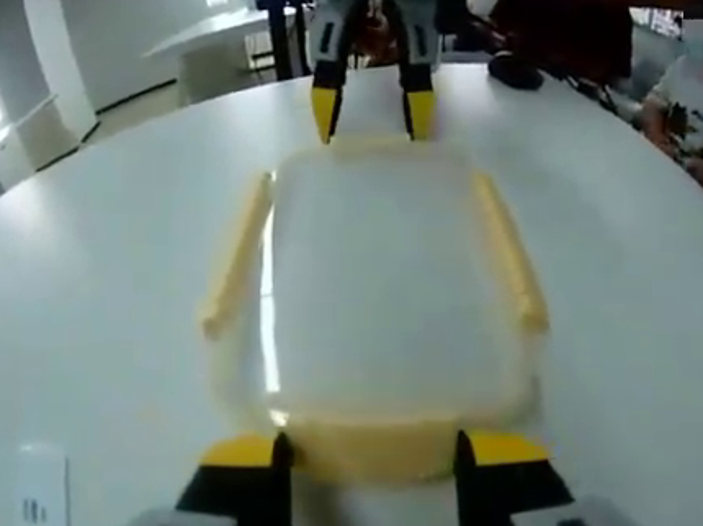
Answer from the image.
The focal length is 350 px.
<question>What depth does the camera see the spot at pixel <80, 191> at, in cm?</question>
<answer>29.7 cm.</answer>
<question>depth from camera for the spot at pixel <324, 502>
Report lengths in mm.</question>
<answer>105 mm.</answer>
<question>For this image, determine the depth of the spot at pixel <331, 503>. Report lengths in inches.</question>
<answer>4.1 in.</answer>
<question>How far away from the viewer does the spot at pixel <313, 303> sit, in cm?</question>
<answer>16.9 cm.</answer>
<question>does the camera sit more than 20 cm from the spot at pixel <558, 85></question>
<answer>Yes.</answer>
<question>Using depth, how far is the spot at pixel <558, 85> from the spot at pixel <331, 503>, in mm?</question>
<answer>562 mm.</answer>
